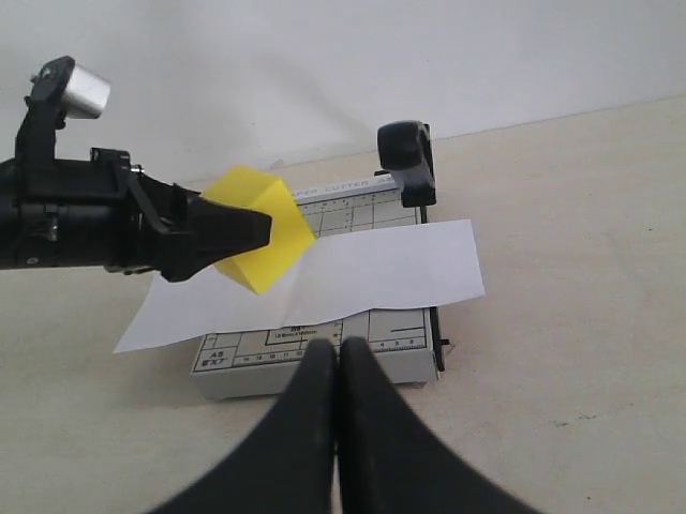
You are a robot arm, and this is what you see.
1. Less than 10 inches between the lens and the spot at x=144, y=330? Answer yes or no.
No.
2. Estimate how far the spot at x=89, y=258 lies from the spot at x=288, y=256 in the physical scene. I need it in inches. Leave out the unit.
5.5
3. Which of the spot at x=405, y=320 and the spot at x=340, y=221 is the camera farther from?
spot at x=340, y=221
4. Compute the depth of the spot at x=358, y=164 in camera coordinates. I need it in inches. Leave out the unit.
25.7
